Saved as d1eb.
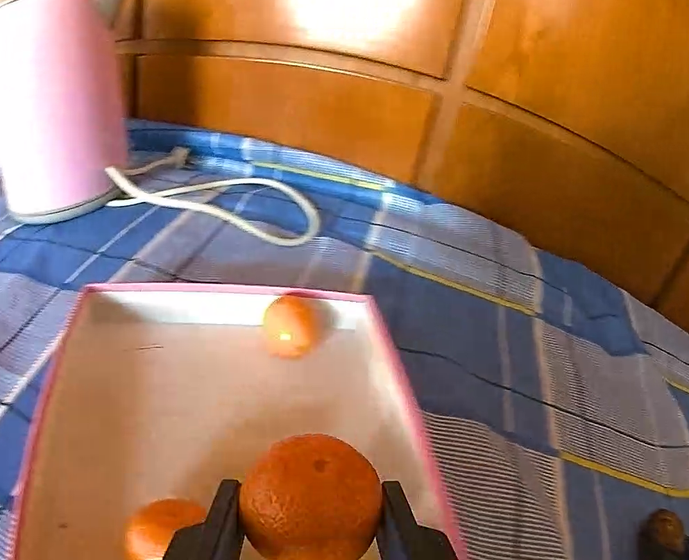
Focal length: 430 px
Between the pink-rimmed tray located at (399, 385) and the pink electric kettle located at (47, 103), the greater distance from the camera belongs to the pink electric kettle.
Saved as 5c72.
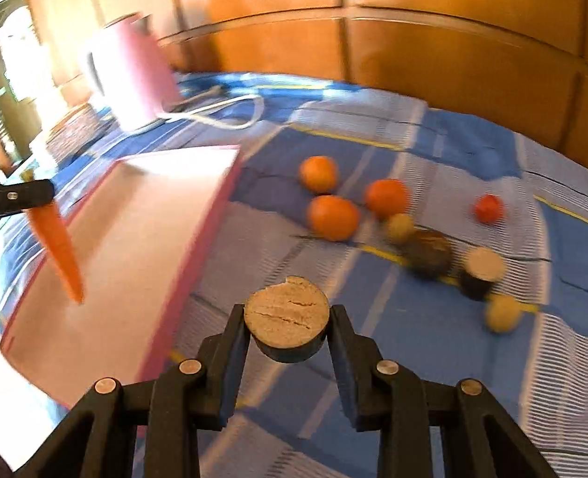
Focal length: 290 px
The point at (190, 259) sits 8.2 inches from the camera.
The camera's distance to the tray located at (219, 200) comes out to 10.4 inches.
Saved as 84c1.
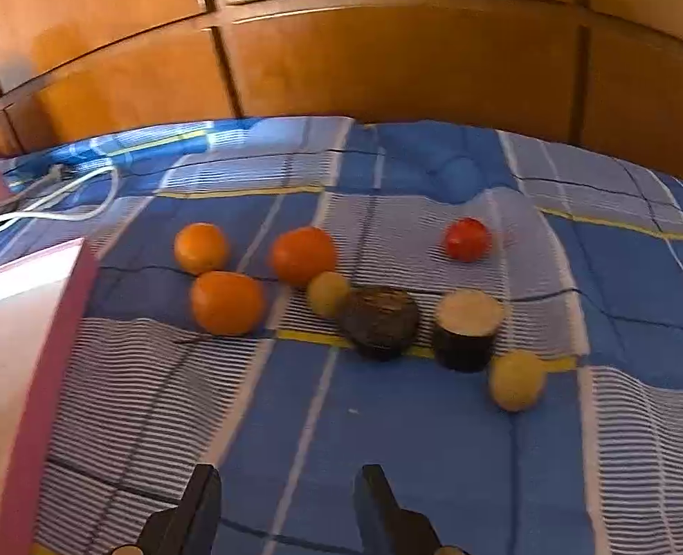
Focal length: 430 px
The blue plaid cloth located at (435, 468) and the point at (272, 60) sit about 17.2 inches from each other.
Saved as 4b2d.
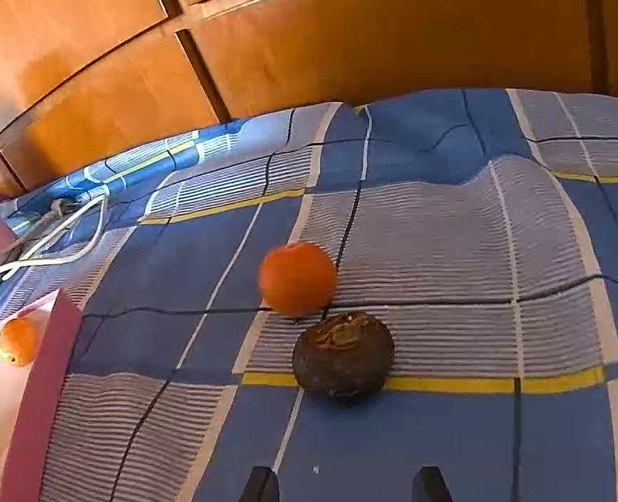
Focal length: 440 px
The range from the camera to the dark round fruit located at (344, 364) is 6.6 inches.
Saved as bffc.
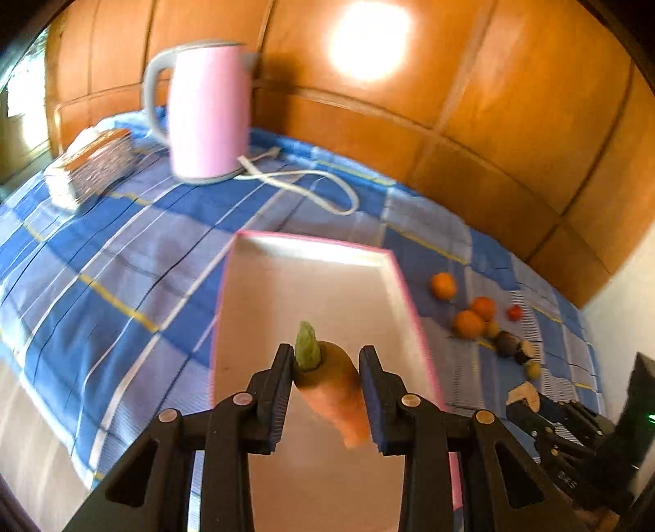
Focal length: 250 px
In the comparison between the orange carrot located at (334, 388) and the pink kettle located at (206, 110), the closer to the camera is the orange carrot.
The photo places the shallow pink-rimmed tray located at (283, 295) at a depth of 10.0 inches.
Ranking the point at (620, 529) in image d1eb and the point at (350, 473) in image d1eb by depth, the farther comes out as the point at (620, 529) in image d1eb.
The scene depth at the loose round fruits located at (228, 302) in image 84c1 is 8.6 inches.
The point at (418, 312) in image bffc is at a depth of 11.7 inches.
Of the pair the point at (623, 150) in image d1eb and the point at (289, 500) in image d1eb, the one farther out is the point at (623, 150) in image d1eb.
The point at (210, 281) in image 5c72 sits 8.7 inches from the camera.
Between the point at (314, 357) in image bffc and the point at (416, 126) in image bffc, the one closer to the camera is the point at (314, 357) in image bffc.
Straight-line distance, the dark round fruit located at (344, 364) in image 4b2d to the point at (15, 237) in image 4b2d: 21.7 inches.
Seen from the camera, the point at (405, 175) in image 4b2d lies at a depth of 11.5 inches.
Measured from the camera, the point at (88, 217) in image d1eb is 14.2 inches away.
